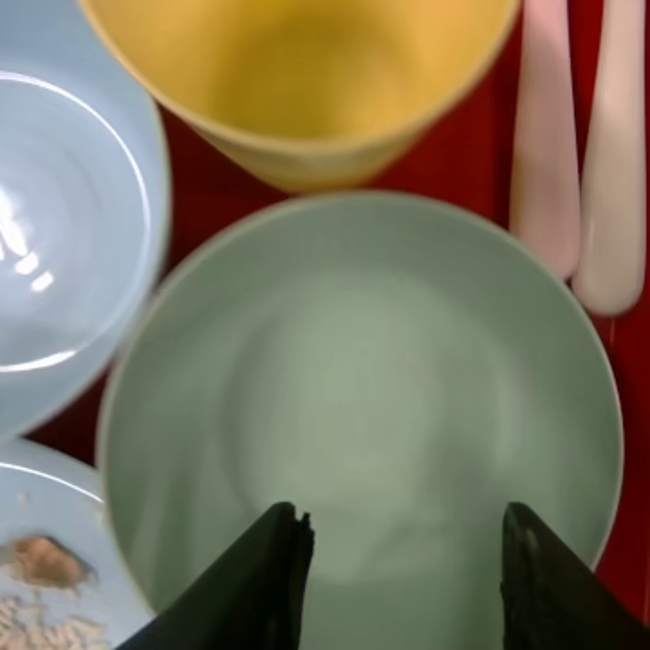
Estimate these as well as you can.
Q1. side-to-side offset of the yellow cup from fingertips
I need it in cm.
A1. left 2.8

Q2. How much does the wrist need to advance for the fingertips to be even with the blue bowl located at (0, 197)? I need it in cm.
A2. 9.3

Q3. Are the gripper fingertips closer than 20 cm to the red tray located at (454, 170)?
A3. Yes

